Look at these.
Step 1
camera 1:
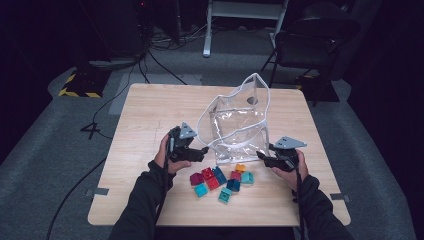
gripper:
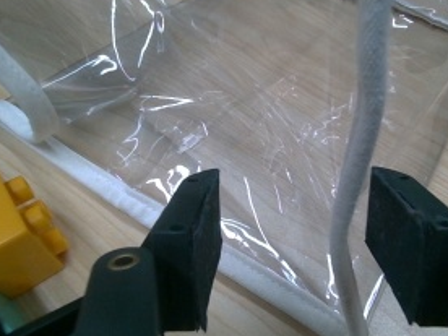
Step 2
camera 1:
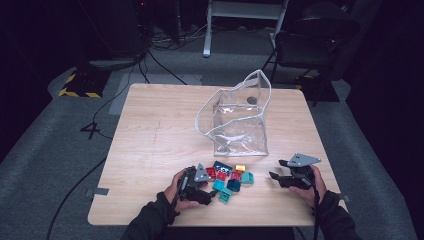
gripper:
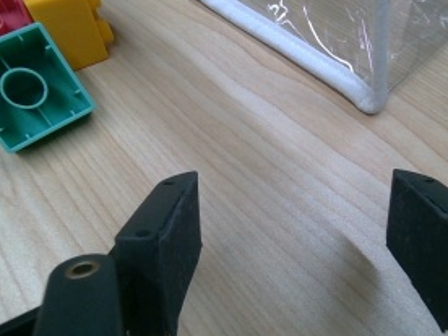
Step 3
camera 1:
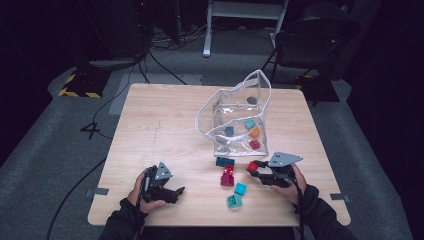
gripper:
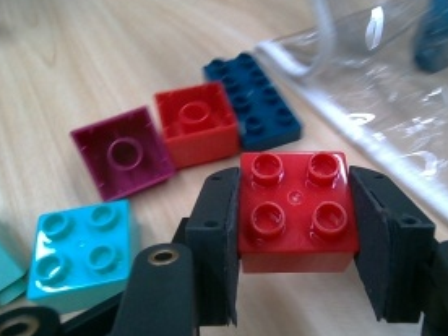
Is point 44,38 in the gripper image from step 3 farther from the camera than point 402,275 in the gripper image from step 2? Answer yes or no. Yes
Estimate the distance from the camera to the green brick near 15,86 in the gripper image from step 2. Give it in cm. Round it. Roughly 13 cm
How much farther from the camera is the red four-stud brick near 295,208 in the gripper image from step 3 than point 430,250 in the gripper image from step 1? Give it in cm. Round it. 3 cm
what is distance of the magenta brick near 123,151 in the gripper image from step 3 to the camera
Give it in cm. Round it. Roughly 16 cm
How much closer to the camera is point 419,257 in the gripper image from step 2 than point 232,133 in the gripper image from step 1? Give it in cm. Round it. 11 cm
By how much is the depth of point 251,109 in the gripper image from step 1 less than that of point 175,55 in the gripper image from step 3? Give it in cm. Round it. 3 cm
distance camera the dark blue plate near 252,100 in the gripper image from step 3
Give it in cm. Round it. Roughly 18 cm
